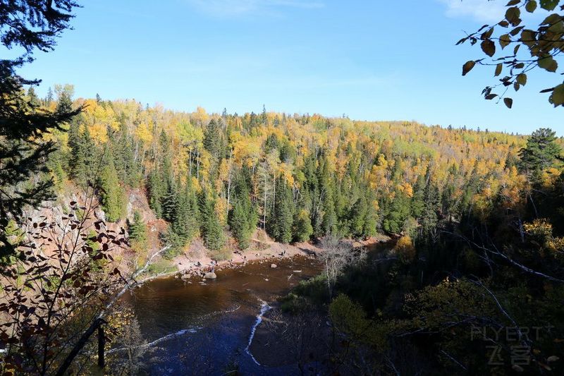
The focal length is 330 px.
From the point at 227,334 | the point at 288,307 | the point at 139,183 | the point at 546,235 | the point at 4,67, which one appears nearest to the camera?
the point at 4,67

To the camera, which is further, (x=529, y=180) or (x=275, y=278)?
(x=275, y=278)

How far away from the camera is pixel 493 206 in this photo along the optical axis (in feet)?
137

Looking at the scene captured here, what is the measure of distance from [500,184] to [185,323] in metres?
66.9

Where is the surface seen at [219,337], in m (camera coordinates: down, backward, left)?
(12.87, -28.20, 5.37)

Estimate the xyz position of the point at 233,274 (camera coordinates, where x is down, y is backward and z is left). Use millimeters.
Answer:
(12711, -48406, 7241)

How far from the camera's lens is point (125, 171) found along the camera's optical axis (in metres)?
57.9

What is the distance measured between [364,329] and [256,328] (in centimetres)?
1163

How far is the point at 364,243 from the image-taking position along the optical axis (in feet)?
244

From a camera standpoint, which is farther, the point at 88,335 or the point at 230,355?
the point at 230,355

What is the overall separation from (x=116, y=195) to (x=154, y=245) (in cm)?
966

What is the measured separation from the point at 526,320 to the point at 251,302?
29.2 metres

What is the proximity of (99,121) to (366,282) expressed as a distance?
2505 inches

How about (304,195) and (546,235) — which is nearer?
(546,235)

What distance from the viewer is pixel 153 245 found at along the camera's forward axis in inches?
2076

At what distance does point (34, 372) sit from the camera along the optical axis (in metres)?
4.12

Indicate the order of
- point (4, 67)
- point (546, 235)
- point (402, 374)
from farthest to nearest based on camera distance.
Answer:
point (546, 235)
point (402, 374)
point (4, 67)

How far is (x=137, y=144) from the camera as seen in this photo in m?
70.6

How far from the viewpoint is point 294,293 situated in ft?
128

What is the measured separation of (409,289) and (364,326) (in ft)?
22.0

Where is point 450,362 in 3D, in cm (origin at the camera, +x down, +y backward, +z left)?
(940, -1769, -912)

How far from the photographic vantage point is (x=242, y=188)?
69625 mm

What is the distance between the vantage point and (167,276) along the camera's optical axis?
44.4m
